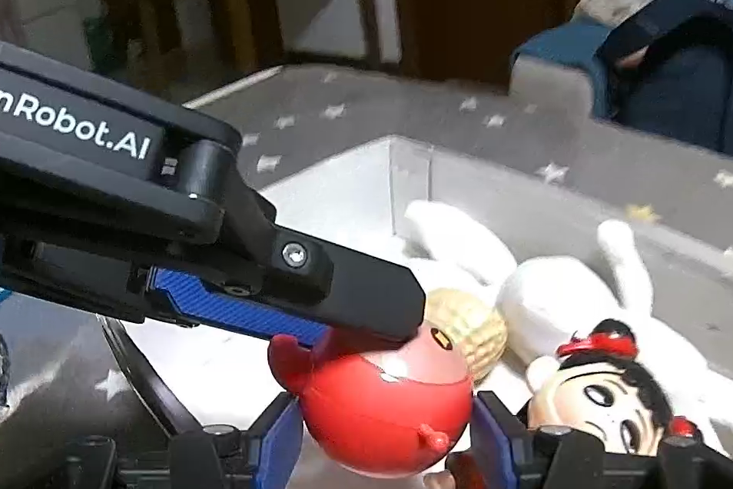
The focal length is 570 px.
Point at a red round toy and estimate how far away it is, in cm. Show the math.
Pixel: (386, 412)
Edge pixels: (368, 341), (378, 476)
Size in pixels = √((378 − 368)² + (476 − 341)²) = 135 px
Physical size ≈ 3.3 cm
Depth = focal length × physical size / size in pixels = 570 × 3.3 / 135 = 13.9 cm
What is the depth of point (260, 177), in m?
0.460
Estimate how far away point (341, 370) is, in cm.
13.8
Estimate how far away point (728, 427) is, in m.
0.196
